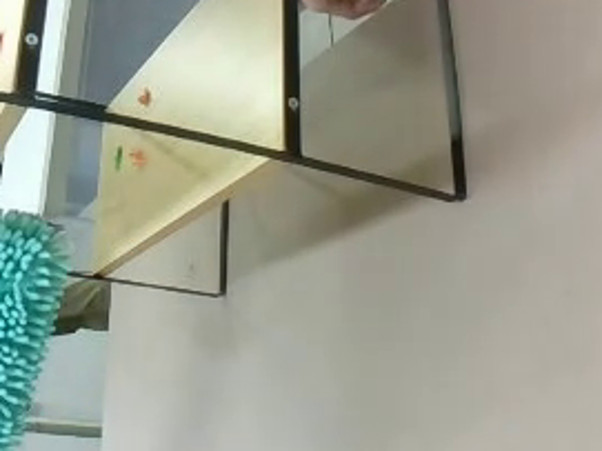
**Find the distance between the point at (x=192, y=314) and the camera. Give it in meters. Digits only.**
0.983

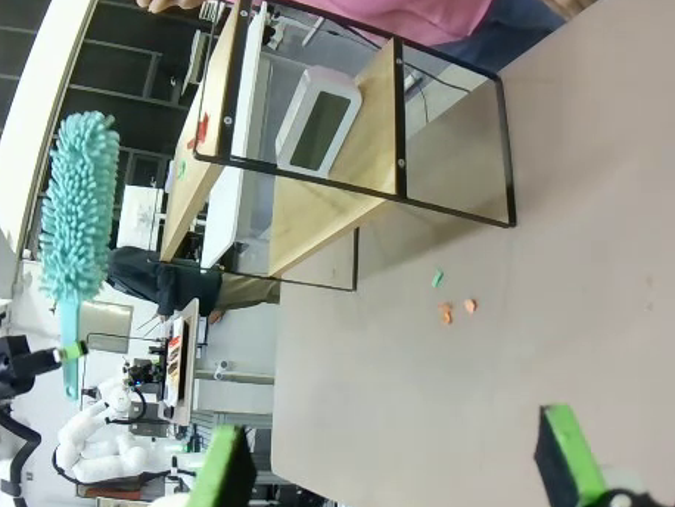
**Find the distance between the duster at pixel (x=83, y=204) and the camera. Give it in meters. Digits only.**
0.687

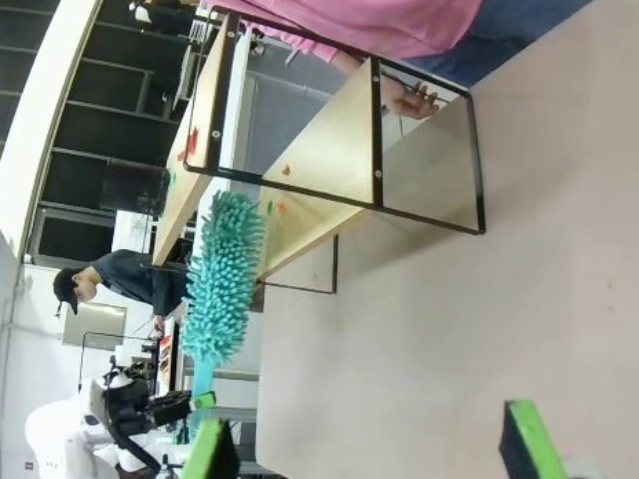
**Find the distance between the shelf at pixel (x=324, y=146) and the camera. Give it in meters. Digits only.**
0.643

